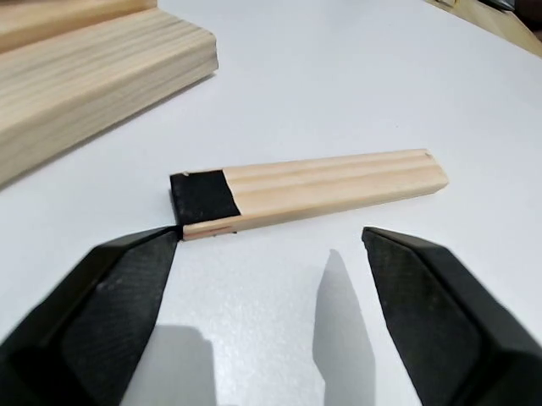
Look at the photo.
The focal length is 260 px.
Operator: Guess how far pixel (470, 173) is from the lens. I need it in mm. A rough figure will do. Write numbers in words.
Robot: One hundred sixty-eight millimetres.
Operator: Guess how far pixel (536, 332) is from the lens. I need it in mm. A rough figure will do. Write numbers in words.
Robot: One hundred eighteen millimetres.
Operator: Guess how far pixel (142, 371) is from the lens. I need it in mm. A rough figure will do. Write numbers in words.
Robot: Eighty-two millimetres.
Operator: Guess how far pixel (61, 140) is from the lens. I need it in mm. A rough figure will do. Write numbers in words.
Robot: One hundred fourteen millimetres.
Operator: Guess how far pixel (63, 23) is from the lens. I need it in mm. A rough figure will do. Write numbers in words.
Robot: One hundred thirty-one millimetres.
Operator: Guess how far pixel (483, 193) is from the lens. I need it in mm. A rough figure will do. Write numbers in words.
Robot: One hundred sixty-one millimetres.
